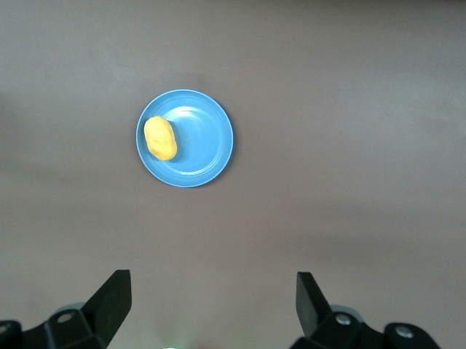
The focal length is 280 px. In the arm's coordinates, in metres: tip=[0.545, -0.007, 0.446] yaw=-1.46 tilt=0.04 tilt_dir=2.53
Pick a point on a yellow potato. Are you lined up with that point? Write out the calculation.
Yellow potato: at (159, 134)
Where the gripper would land: (233, 172)
Gap right in the picture ≈ -0.141 m
Gap up in the picture ≈ 0.084 m
Picture right, in the arm's axes = (cos(yaw), sin(yaw)) = (cos(-1.46), sin(-1.46)) = (0.111, -0.994)
Picture up, in the arm's axes = (-sin(yaw), cos(yaw)) = (0.994, 0.111)
Move = gap right · picture right + gap up · picture up = -0.141 · (0.111, -0.994) + 0.084 · (0.994, 0.111) = (0.068, 0.149) m
Goal = tip + move = (0.545, -0.007) + (0.068, 0.149) = (0.613, 0.142) m
Distance to move = √(0.068² + 0.149²) = 0.164 m
Lined up (within 0.02 m)? 0.164 ≥ 0.02, so no
